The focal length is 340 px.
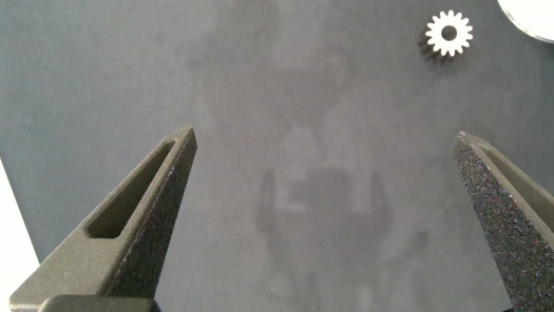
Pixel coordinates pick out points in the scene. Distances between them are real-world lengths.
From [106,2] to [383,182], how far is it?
0.34 meters

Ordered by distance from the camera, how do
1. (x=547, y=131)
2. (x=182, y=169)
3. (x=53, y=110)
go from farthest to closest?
(x=53, y=110)
(x=547, y=131)
(x=182, y=169)

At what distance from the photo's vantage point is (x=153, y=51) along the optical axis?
1.184ft

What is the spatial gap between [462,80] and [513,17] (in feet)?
0.26

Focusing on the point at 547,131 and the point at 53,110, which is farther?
the point at 53,110

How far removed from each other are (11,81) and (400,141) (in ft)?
1.35

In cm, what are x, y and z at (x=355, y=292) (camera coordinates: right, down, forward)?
(7.9, 13.7, 34.1)

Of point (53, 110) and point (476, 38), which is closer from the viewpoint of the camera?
point (476, 38)

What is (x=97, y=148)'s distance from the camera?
0.37 m

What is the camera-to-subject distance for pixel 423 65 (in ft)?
1.09

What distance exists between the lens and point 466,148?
0.372ft

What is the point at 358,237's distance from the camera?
341mm

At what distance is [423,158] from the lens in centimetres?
33.4

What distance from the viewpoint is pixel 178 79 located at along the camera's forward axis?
35.8 centimetres

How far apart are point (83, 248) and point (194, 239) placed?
293 millimetres

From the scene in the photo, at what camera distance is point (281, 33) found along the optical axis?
0.35 meters

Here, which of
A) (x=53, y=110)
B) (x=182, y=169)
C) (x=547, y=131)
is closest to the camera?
(x=182, y=169)

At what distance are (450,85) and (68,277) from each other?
351 mm

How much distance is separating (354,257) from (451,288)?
0.10 meters

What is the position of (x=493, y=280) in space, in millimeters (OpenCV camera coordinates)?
(214, 124, 327)

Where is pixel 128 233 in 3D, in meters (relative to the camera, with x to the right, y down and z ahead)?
(-0.034, 0.018, 0.080)

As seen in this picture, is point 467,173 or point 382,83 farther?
point 382,83

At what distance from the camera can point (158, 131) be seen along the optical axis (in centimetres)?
36.1
